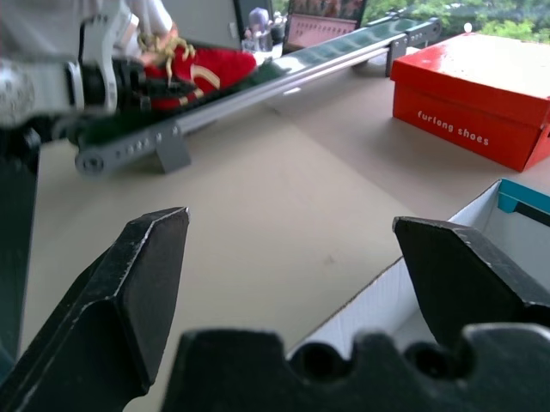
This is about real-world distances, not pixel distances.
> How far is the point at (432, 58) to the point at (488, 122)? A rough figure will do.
~12 centimetres
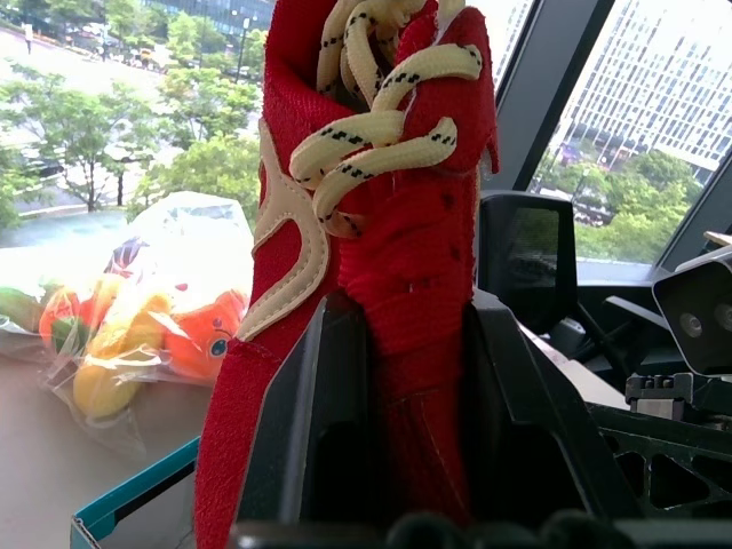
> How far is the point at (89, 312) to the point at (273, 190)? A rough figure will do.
~32 centimetres
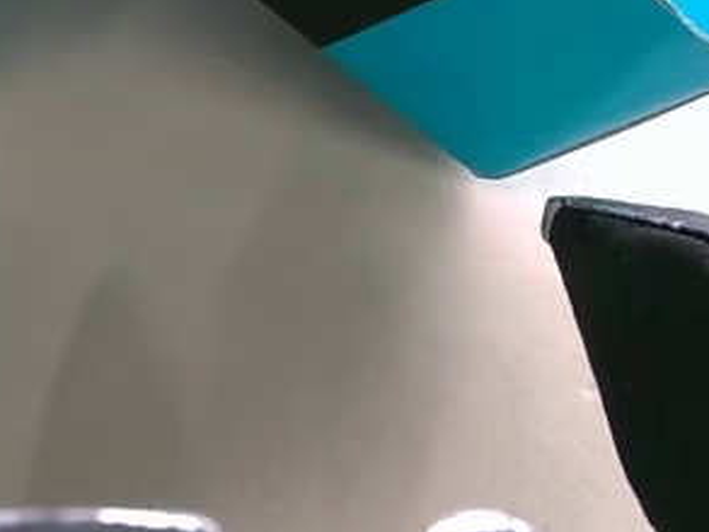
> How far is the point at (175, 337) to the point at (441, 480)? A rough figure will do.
~4 centimetres
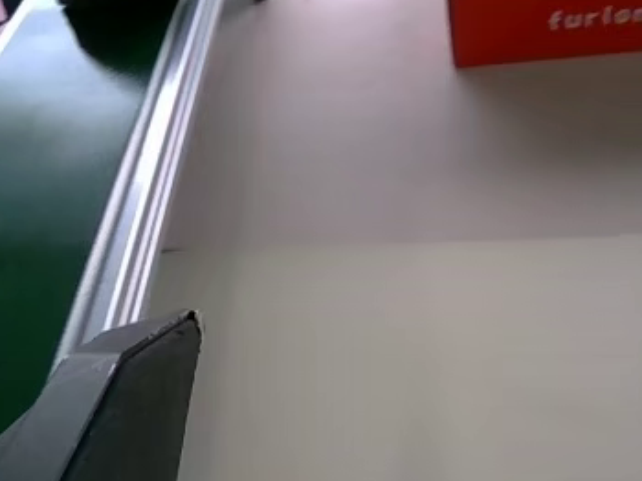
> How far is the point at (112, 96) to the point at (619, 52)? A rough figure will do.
~24 centimetres
